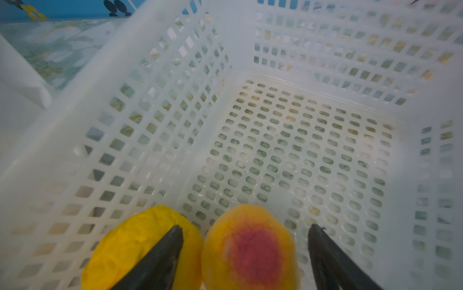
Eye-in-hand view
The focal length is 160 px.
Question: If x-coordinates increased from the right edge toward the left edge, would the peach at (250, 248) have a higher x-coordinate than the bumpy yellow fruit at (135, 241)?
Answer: no

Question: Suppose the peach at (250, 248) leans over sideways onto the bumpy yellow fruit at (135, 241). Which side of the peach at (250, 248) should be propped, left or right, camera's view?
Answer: left

